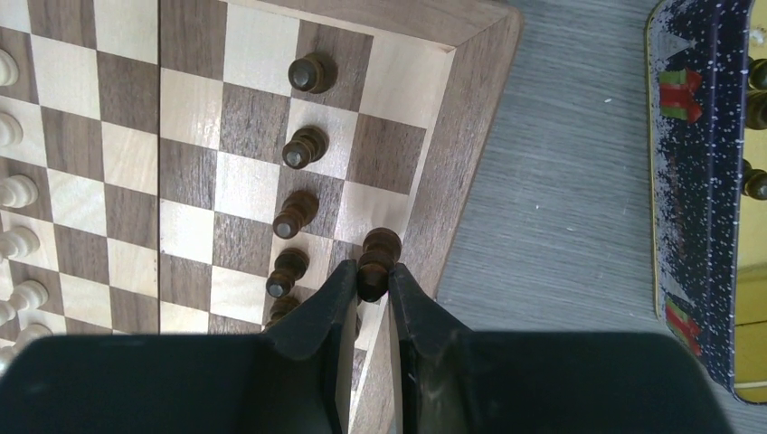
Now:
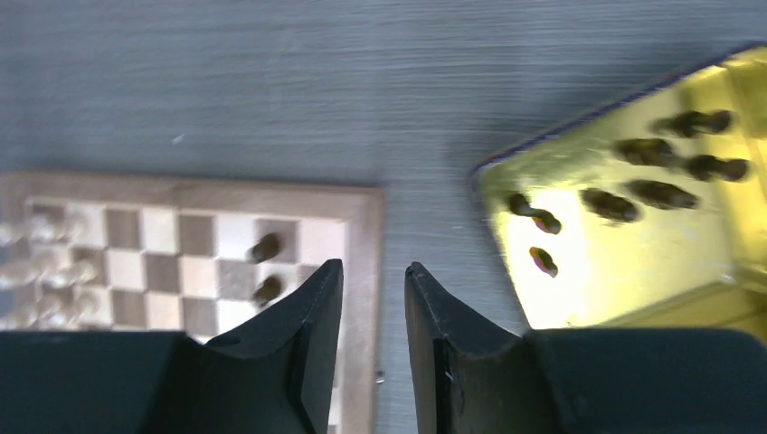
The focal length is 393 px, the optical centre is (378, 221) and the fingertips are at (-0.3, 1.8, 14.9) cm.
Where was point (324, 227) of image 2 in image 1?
[415, 54]
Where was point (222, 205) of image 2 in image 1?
out of view
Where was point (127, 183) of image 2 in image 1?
out of view
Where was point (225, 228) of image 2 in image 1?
[244, 28]
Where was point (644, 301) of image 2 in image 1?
out of view
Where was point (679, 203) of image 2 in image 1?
out of view
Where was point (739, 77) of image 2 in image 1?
out of view
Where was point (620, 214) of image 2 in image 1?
out of view
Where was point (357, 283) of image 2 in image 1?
[449, 157]
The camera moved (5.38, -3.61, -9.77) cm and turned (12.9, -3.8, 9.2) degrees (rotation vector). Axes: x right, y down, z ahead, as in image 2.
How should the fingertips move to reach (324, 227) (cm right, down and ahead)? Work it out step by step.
In image 1: (415, 54)
Lens distortion: small
With the camera's turn undone = (415, 54) rotated by (-12.9, 3.8, -9.2) degrees = (419, 144)
Parallax in x = 419 - 324 = 95 px
Pixels from centre = 419 - 378 = 41 px
Depth = (focal length × move right - pixels from centre × move ahead) / parallax = (393 × 5.38 - 41 × (-9.77)) / 95 = (2114.34 - (-400.57)) / 95 = 2514.91 / 95 = 26.5 cm
Right of the camera = (x - centre x) × depth / focal length = (324 - 378) × 26.5 / 393 = -3.6 cm
Down from the camera = (y - centre y) × depth / focal length = (227 - 221) × 26.5 / 393 = 0.4 cm
Offset = (right, down, depth) - fingertips = (-3.6, 0.4, 26.5) - (-0.3, 1.8, 14.9) = (-3.3, -1.4, 11.6) cm
If I closed now, would that point be between the fingertips? no
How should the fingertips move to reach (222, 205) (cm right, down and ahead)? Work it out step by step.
In image 1: out of view, so can't triangulate
Depth by eye ≈ 26.8 cm
Right of the camera ≈ -10.8 cm
Down from the camera ≈ -1.1 cm
Offset = (right, down, depth) - fingertips = (-10.8, -1.1, 26.8) - (-0.3, 1.8, 14.9) = (-10.5, -2.9, 11.9) cm
If I closed now, would that point be between the fingertips? no
